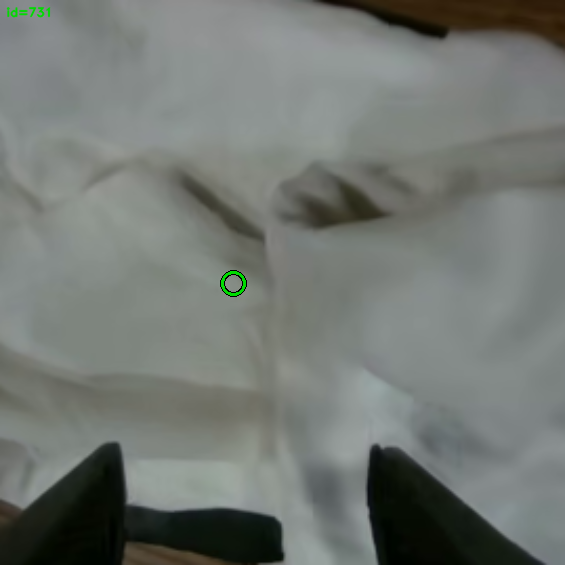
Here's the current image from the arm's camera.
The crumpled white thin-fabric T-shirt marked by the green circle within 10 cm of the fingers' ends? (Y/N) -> Y
